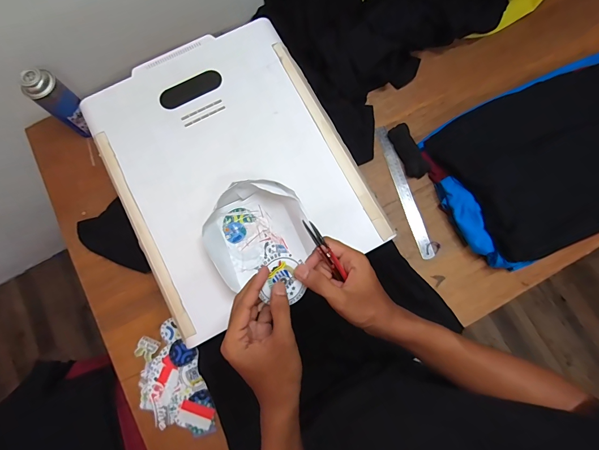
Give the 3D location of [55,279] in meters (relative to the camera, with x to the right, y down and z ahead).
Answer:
(-1.145, 0.253, 1.528)

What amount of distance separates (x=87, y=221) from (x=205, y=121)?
0.364m

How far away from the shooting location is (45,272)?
4.991 feet

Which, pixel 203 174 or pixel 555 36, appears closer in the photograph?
pixel 203 174

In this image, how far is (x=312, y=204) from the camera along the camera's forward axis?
1.897ft

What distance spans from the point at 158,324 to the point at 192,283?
220 mm

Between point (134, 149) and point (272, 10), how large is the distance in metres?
0.516

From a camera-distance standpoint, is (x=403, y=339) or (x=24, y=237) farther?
(x=24, y=237)

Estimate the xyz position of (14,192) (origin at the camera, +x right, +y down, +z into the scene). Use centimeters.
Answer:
(-106.3, -12.1, 121.6)

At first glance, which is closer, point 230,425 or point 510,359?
point 510,359

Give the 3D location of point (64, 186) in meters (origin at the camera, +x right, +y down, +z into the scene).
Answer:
(-0.550, -0.091, 0.762)

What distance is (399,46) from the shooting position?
29.45 inches

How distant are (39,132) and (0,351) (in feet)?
4.001

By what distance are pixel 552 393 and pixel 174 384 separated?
62.2 cm

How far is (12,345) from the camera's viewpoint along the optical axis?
1.443m

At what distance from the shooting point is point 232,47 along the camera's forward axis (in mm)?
627

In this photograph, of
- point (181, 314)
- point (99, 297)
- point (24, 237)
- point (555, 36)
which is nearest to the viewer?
point (181, 314)

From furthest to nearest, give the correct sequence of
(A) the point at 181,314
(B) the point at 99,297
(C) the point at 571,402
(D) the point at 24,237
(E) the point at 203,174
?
(D) the point at 24,237, (B) the point at 99,297, (E) the point at 203,174, (A) the point at 181,314, (C) the point at 571,402

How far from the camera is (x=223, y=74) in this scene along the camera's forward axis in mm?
619

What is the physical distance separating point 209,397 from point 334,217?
43.8cm

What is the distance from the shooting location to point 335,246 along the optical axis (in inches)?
15.42

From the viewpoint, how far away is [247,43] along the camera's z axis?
630 mm

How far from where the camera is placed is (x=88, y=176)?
0.780 meters
